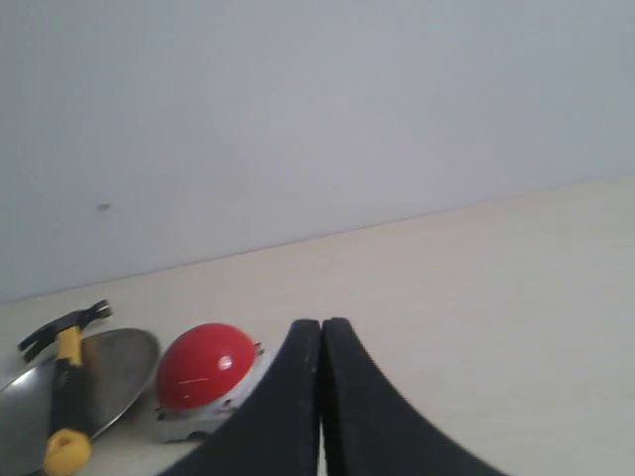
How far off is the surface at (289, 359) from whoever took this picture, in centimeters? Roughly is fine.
It's roughly 9 centimeters from the lens.

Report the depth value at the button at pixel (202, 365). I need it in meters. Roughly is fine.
The depth is 0.41 meters.

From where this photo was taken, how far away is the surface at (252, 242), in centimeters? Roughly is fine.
That's 73 centimeters.

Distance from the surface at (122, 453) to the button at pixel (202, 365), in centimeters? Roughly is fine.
12 centimeters

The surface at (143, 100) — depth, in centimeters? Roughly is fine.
Its depth is about 64 centimeters.

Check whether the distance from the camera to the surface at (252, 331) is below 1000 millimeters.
Yes

